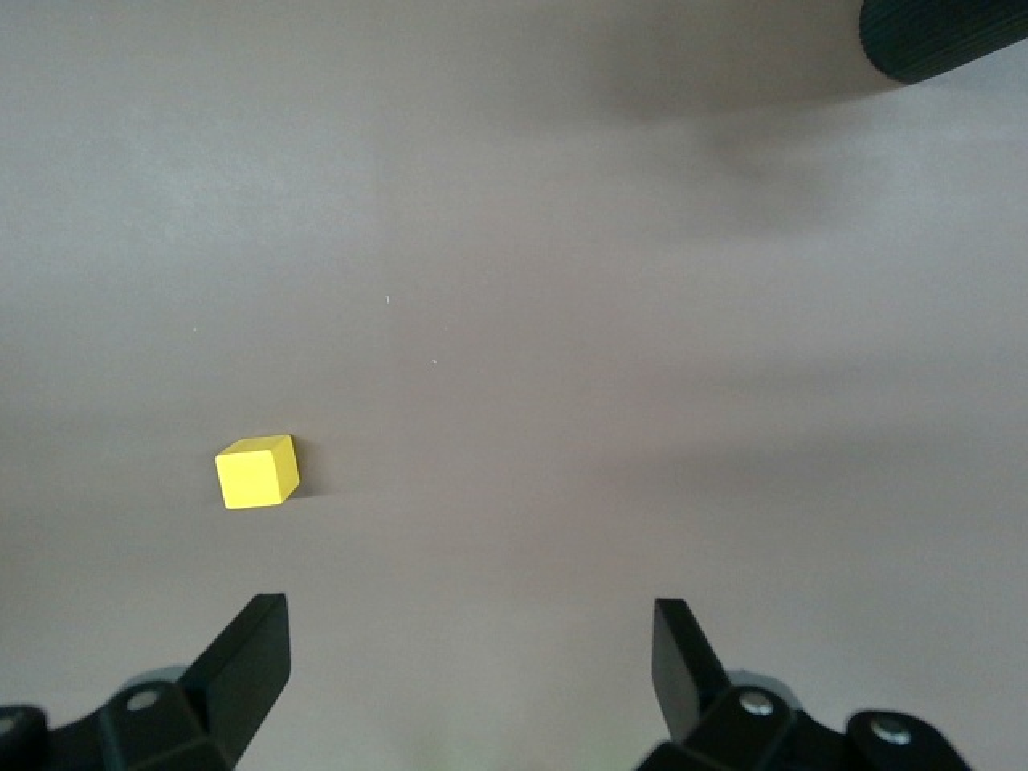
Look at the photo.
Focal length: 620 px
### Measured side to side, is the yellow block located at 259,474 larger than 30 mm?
yes

